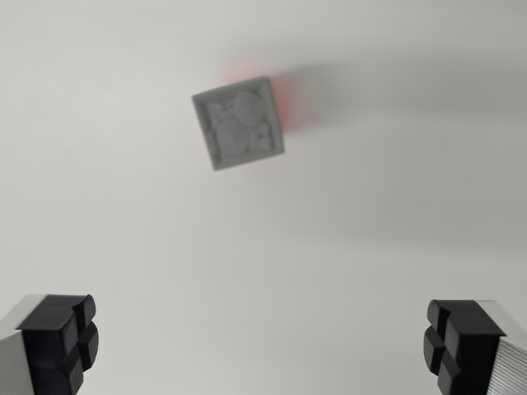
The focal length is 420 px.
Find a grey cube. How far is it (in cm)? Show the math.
Pixel: (236, 113)
Edge pixels: (230, 85), (250, 161)
Apparent size = √((250 - 230)² + (161 - 85)²) = 79 px
True size ≈ 5.5 cm
Distance = focal length × true size / apparent size = 420 × 5.5 / 79 = 29.2 cm
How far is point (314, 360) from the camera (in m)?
0.474
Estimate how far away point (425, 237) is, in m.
0.429
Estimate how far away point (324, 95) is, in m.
0.389
